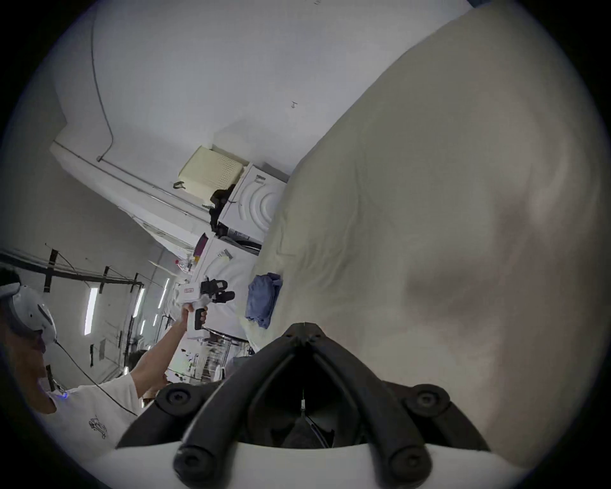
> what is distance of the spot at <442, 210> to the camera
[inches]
Maybe 7.5 inches.
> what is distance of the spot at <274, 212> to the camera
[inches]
Maybe 51.6 inches.
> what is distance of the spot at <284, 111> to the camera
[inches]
Maybe 38.7 inches.
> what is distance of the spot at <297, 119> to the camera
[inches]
Maybe 40.2 inches.
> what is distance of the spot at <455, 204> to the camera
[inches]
Maybe 6.8 inches.
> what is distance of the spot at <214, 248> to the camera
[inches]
Maybe 42.1 inches.
